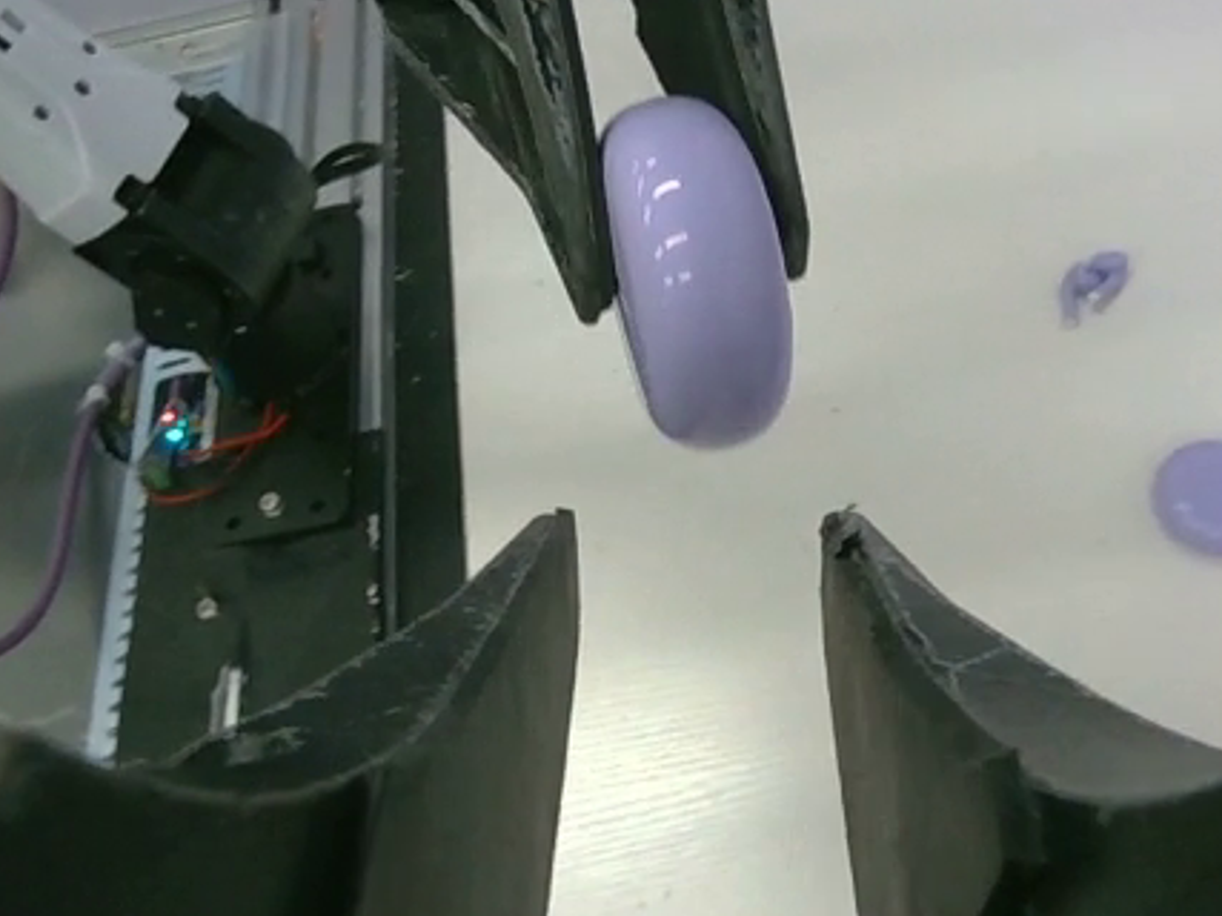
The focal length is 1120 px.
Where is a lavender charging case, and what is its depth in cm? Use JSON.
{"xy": [699, 276], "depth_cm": 13.6}
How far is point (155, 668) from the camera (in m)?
0.485
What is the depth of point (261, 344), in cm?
50.6
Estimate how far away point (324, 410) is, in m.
0.539
